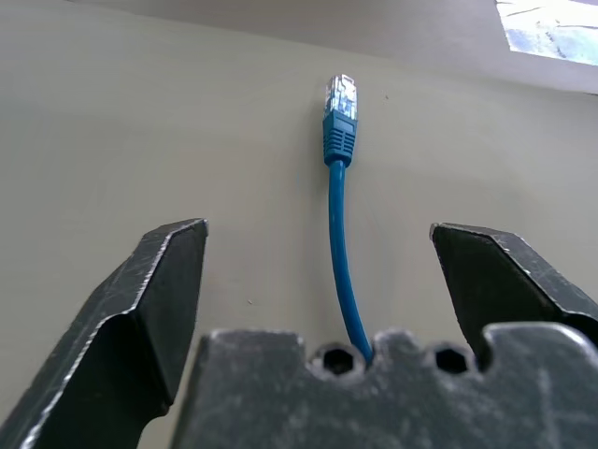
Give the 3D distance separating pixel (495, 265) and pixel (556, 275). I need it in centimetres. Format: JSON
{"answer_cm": 1.0}
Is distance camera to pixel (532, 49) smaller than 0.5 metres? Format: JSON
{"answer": true}
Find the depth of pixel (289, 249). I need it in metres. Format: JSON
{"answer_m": 0.124}
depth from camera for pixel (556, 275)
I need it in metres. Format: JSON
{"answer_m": 0.065}
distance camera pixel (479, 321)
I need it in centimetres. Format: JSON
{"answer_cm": 7.7}
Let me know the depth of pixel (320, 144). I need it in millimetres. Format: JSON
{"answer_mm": 156}
